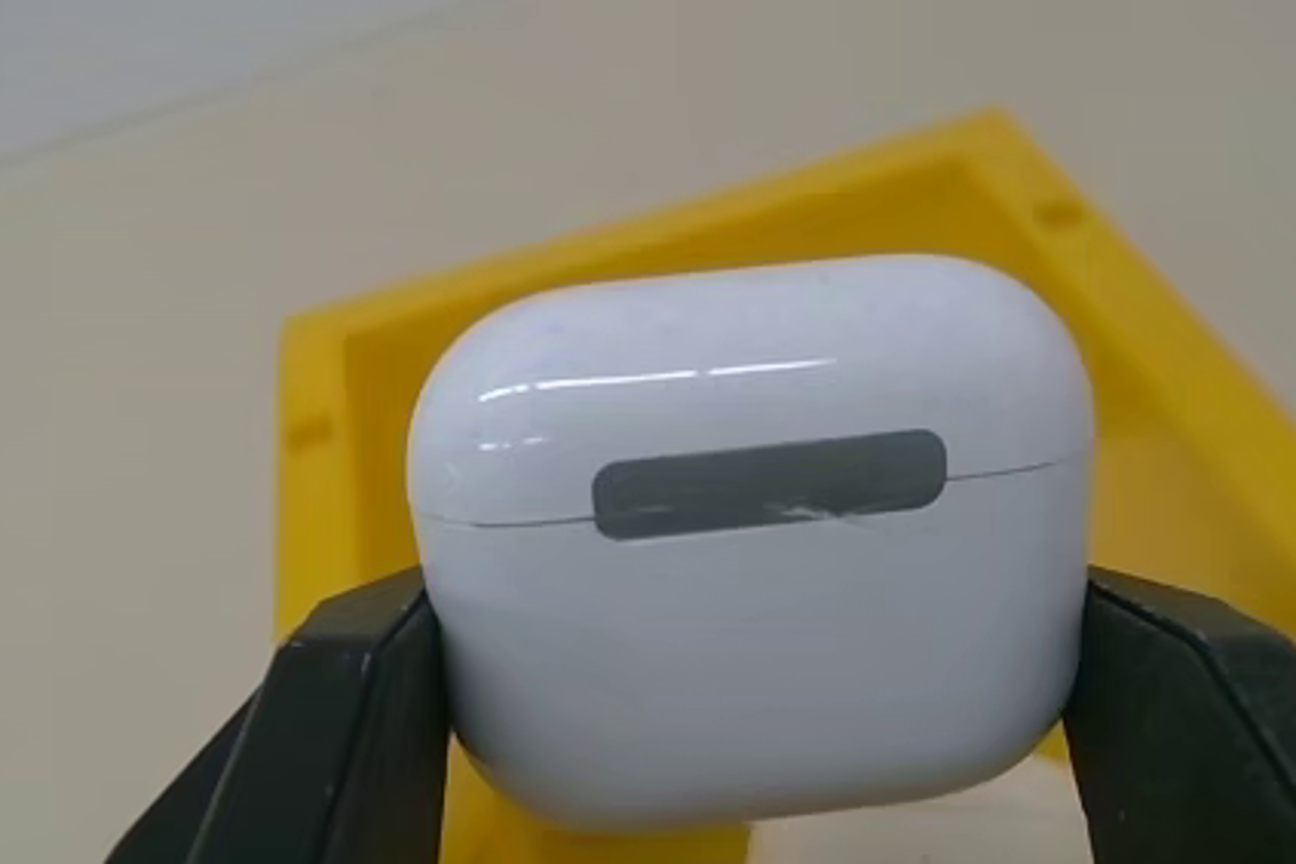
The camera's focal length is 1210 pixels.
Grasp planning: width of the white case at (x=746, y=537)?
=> 4.7 centimetres
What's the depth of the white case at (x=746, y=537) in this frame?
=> 8.4 centimetres
